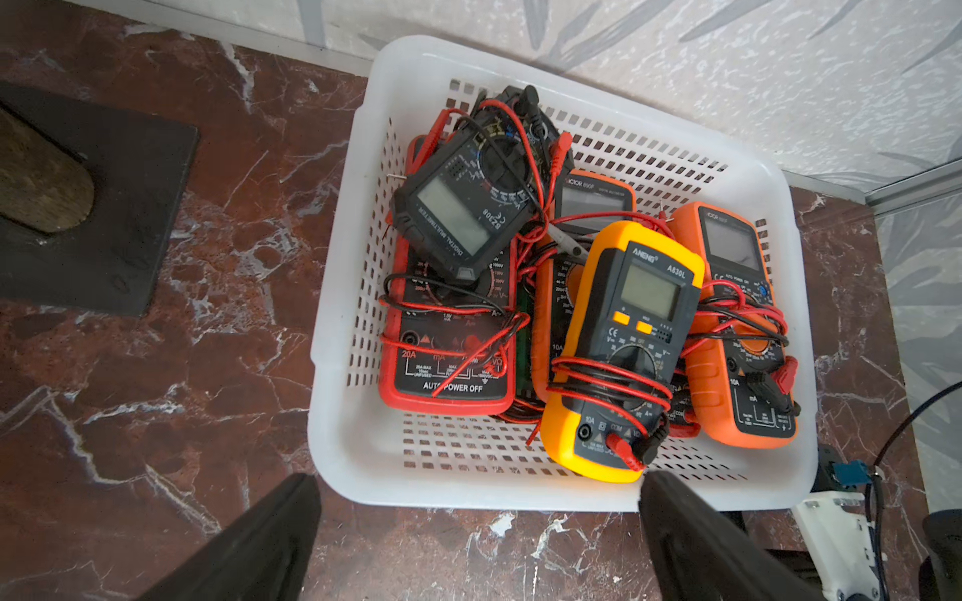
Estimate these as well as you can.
The side offset from the fingertips to the orange VICTOR meter at pixel [739, 368] works out to 181 mm to the right.
Measured sideways from the fingers, the position of the black multimeter at pixel [462, 205] is 9 mm to the left.
Right now, the white perforated basket at pixel [389, 456] is 112 mm from the gripper tips.
